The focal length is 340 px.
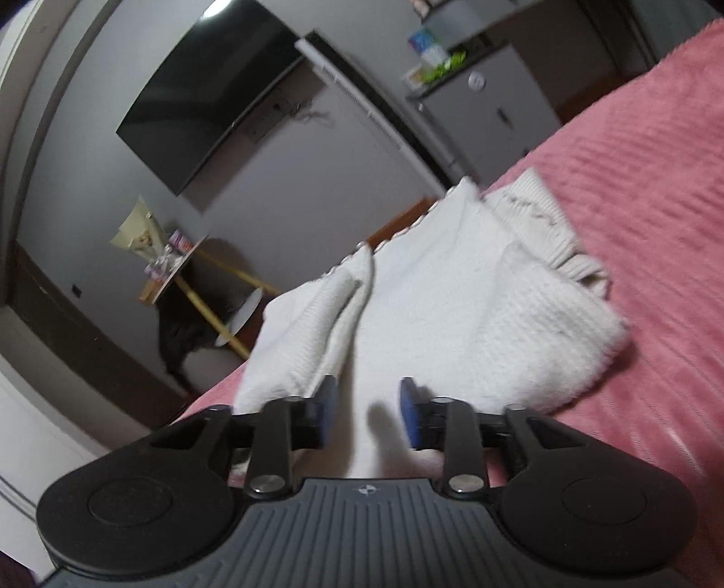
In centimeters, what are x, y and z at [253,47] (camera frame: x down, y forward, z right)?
(-115.7, 112.9, -50.0)

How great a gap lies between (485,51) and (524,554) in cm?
129.8

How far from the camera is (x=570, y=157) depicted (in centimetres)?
20.9

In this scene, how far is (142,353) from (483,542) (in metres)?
2.835

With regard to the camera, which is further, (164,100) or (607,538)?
(164,100)

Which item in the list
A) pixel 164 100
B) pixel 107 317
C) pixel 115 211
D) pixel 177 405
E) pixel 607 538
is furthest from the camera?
pixel 177 405

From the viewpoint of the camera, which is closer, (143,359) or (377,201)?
(377,201)

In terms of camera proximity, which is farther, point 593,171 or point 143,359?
point 143,359

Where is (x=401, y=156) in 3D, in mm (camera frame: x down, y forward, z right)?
(-729, 1544, 183)

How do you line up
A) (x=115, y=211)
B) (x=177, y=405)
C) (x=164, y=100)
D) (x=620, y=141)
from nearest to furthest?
(x=620, y=141), (x=164, y=100), (x=115, y=211), (x=177, y=405)

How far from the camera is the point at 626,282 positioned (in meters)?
0.122

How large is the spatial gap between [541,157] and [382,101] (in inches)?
43.29

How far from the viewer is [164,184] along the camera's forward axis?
155.1 centimetres

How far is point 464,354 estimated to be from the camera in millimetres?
134

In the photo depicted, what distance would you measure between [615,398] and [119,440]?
11.995 ft

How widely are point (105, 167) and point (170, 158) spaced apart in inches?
21.42

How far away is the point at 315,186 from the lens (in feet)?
5.343

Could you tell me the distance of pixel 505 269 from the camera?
0.468ft

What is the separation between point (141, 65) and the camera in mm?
1125

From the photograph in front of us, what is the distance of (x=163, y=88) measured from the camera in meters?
1.186

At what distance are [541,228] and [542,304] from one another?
0.072 m

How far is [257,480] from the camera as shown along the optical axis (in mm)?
58

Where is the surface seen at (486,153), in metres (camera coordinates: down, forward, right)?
(-0.538, 1.059, 0.432)
